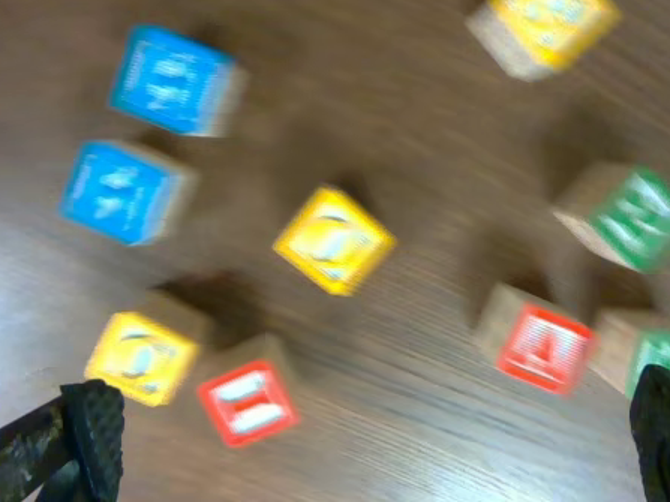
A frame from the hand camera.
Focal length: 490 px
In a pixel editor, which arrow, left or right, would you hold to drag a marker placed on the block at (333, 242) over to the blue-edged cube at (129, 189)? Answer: Left
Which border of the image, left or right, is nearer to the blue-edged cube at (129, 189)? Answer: Left
